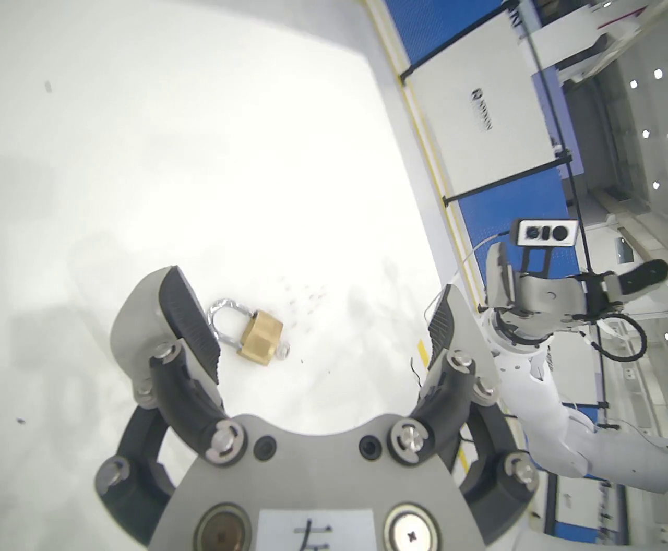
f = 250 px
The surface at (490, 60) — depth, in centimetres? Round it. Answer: It's 205 cm away.
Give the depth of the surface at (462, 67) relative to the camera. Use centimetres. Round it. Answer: Somewhere near 221 cm.
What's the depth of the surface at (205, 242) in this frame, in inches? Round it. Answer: 9 in or so.
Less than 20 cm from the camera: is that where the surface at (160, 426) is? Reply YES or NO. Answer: YES
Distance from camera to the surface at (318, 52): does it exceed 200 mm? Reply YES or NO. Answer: YES
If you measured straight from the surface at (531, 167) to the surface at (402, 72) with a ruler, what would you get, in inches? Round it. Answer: The distance is about 64 in.
